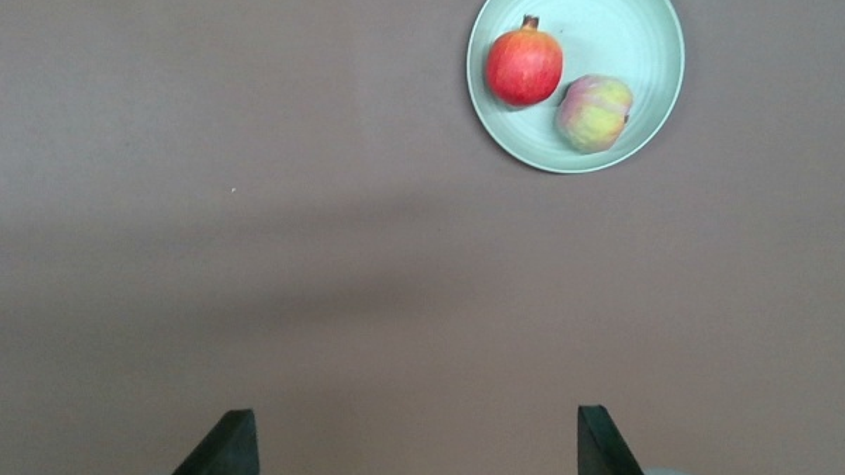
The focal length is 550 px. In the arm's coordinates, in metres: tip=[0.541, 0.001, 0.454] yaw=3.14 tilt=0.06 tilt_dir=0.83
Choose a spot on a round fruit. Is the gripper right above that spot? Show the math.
Round fruit: pixel (523, 72)
Where the gripper would land: (456, 206)
Gap right in the image ≈ 0.069 m
Gap up in the image ≈ 0.139 m
Image right, in the arm's axes = (cos(yaw), sin(yaw)) = (cos(3.14), sin(3.14)) = (-1.000, 0.002)
Image up, in the arm's axes = (-sin(yaw), cos(yaw)) = (-0.002, -1.000)
Move = gap right × image right + gap up × image up = 0.069 × (-1.000, 0.002) + 0.139 × (-0.002, -1.000) = (-0.069, -0.139) m
Goal = tip + move = (0.541, 0.001) + (-0.069, -0.139) = (0.472, -0.138) m
Distance to move = √((-0.069)² + (-0.139)²) = 0.155 m
Lined up (within 0.02 m)? 0.155 ≥ 0.02, so no
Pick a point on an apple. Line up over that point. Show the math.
Apple: pixel (592, 114)
Where the gripper would land: (456, 206)
Gap right in the image ≈ 0.136 m
Gap up in the image ≈ 0.098 m
Image right, in the arm's axes = (cos(yaw), sin(yaw)) = (cos(3.14), sin(3.14)) = (-1.000, 0.002)
Image up, in the arm's axes = (-sin(yaw), cos(yaw)) = (-0.002, -1.000)
Move = gap right × image right + gap up × image up = 0.136 × (-1.000, 0.002) + 0.098 × (-0.002, -1.000) = (-0.136, -0.098) m
Goal = tip + move = (0.541, 0.001) + (-0.136, -0.098) = (0.405, -0.097) m
Distance to move = √((-0.136)² + (-0.098)²) = 0.168 m
Lined up before moving (within 0.02 m)? 0.168 ≥ 0.02, so no
